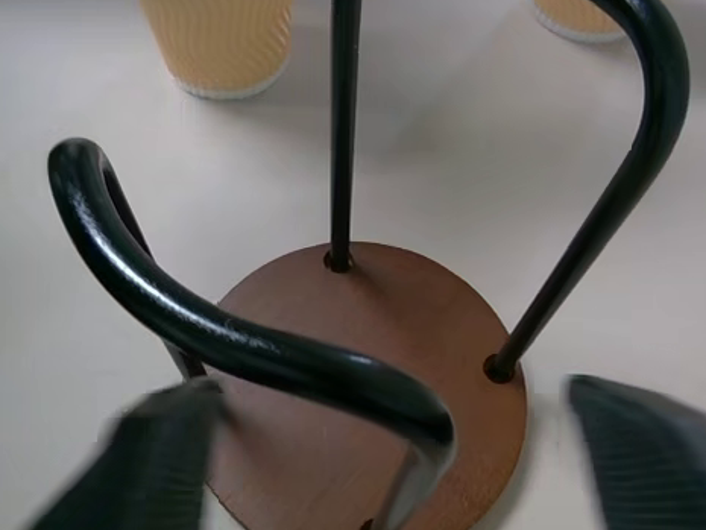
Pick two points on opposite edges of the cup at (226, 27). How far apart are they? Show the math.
True span ~ 5.3 cm
Edge pixels: (151, 27), (289, 27)
Span in pixels = 289 - 151 = 138 px
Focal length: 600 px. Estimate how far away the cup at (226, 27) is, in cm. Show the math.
Depth = focal length * true span / span in pixels = 600 * 5.3 / 138 = 23.0 cm
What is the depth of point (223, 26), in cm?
21.9
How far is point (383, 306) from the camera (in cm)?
20.1
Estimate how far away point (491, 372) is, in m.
0.189
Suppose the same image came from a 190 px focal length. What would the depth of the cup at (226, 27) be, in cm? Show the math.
Depth = focal length * true span / span in pixels = 190 * 5.3 / 138 = 7.3 cm
